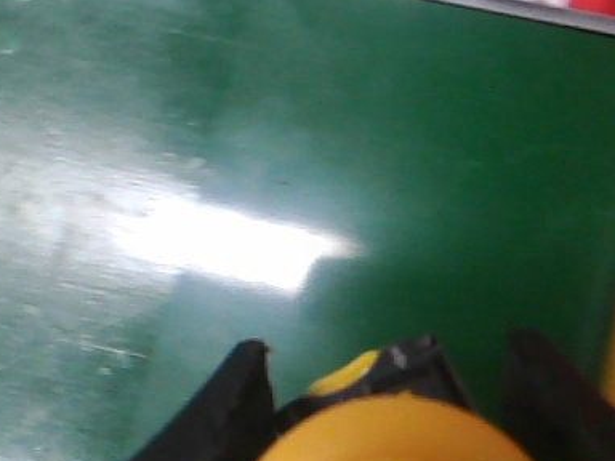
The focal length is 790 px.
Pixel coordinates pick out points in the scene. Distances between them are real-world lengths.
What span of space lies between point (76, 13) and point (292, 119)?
0.219ft

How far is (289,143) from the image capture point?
0.22 metres

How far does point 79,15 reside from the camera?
0.22 metres

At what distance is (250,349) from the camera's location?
0.11m

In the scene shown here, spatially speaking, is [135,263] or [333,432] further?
[135,263]

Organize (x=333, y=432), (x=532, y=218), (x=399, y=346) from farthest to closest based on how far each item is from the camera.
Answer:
1. (x=532, y=218)
2. (x=399, y=346)
3. (x=333, y=432)

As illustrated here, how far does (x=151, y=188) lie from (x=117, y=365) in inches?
1.87

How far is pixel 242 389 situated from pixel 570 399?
0.128 ft

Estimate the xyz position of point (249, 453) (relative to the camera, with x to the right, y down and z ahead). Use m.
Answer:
(-0.007, 0.026, 0.095)

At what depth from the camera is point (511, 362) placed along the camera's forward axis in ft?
0.34

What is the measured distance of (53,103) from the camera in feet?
0.73

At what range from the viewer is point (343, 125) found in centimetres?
21.5

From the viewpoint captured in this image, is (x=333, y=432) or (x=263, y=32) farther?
(x=263, y=32)

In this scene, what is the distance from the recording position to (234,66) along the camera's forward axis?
0.22m

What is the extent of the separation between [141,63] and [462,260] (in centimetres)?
10.3

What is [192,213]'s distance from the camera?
0.22 m

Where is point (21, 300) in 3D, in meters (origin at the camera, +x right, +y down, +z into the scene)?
(-0.075, 0.018, 0.220)

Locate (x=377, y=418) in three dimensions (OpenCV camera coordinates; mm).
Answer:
(8, 21, 89)

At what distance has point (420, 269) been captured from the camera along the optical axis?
0.21 metres

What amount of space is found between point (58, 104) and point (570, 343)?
0.501 feet

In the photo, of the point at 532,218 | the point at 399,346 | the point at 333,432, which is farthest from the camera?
the point at 532,218

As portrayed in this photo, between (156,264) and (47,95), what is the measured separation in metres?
0.06
